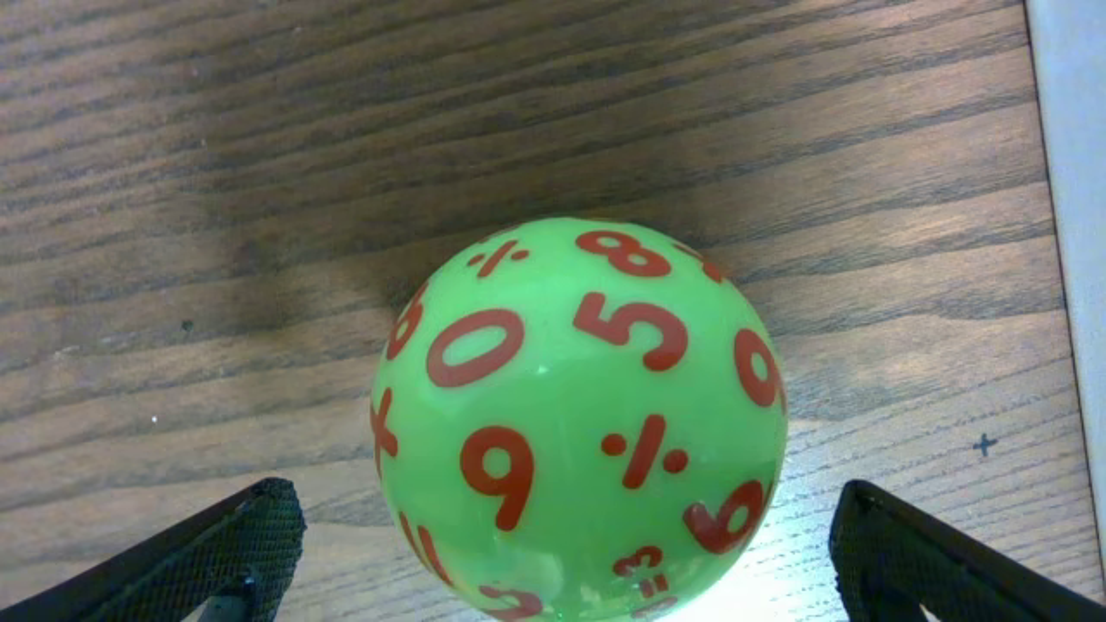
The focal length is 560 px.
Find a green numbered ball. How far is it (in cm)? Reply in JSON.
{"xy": [581, 403], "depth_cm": 6.4}
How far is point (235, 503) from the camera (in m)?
0.083
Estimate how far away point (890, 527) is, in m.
0.081
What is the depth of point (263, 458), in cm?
13.0
